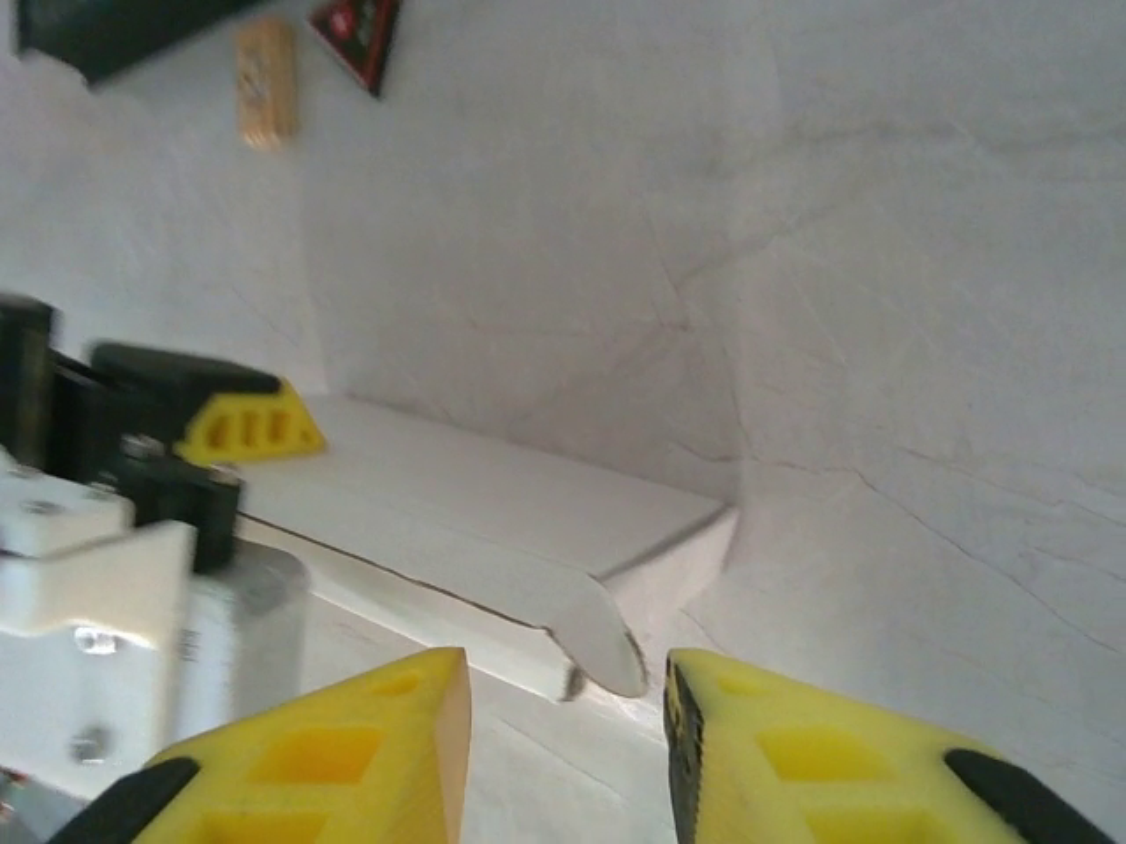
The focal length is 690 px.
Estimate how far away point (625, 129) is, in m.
0.286
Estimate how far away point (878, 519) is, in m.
0.240
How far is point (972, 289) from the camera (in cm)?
23.0
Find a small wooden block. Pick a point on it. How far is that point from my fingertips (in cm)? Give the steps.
Where the fingertips would meet: pixel (566, 685), depth: about 9.3 cm
Small wooden block: pixel (264, 43), depth: about 36.2 cm
Ahead = object depth - fingertip depth = 36.2 - 9.3 = 26.9 cm
Right of the fingertips: about -15.5 cm
Down from the fingertips: about -23.7 cm
Straight-line distance = sqrt(ahead^2 + right^2 + down^2) = sqrt(26.9^2 + (-15.5)^2 + (-23.7)^2) = 39.1 cm
